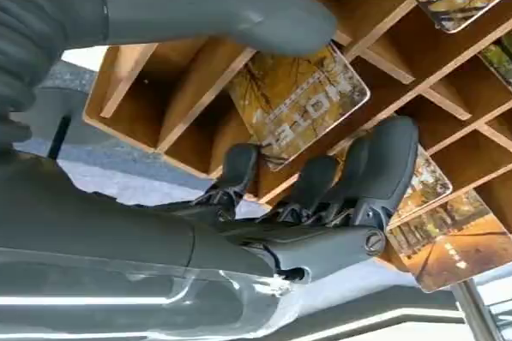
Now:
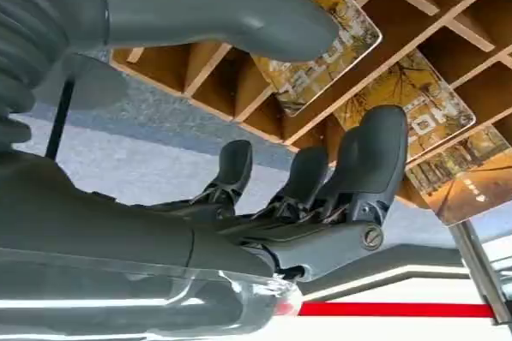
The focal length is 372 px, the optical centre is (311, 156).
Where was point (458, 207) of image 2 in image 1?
[438, 273]
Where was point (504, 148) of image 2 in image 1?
[485, 213]
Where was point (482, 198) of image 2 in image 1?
[462, 264]
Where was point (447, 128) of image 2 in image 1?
[422, 196]
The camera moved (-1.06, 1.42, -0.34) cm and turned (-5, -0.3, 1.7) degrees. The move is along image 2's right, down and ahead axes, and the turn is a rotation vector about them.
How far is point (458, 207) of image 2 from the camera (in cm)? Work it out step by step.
In image 1: (438, 273)
Lens distortion: small
Corrected for the turn = (438, 273) rotated by (5, 0.3, -1.7) degrees = (440, 235)
Shift in y = 235 - 207 = 28 px
Pixels from centre = 235 - 156 = 79 px
Depth = (focal length * move down - pixels from centre * move ahead) / shift = (372 * 1.42 - 79 * (-0.34)) / 28 = (528.24 - (-26.86)) / 28 = 555.1 / 28 = 19.8 cm
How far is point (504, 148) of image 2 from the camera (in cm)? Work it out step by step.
In image 1: (485, 213)
Lens distortion: small
Corrected for the turn = (485, 213) rotated by (5, 0.3, -1.7) degrees = (487, 175)
Shift in y = 175 - 148 = 27 px
Pixels from centre = 175 - 156 = 19 px
Depth = (focal length * move down - pixels from centre * move ahead) / shift = (372 * 1.42 - 19 * (-0.34)) / 27 = (528.24 - (-6.46)) / 27 = 534.7 / 27 = 19.8 cm
